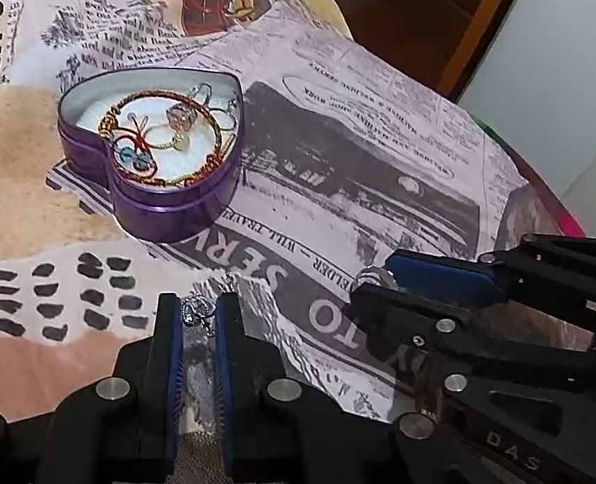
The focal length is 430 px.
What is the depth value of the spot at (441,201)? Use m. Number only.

0.249

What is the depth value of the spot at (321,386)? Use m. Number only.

0.167

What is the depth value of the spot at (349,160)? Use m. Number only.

0.252

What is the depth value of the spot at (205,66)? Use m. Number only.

0.273

